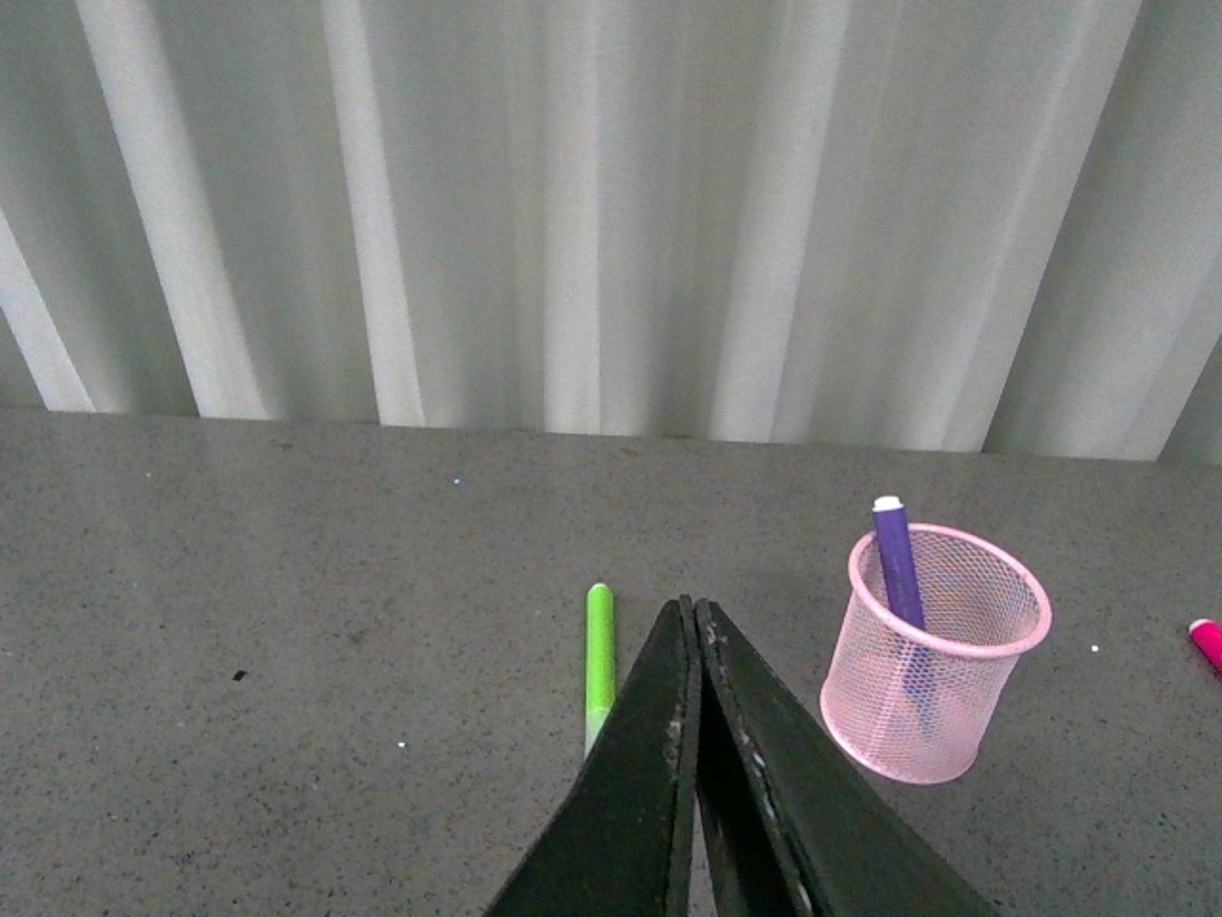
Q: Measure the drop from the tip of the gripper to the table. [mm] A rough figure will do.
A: 249
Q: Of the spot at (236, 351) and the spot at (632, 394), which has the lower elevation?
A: spot at (632, 394)
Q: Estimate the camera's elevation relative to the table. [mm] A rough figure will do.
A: 319
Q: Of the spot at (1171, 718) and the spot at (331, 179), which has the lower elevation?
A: spot at (1171, 718)
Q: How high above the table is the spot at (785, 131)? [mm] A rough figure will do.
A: 255
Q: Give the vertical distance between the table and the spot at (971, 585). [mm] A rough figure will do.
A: 74
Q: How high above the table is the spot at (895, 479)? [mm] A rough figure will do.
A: 0
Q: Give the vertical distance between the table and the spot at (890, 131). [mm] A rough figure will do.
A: 255
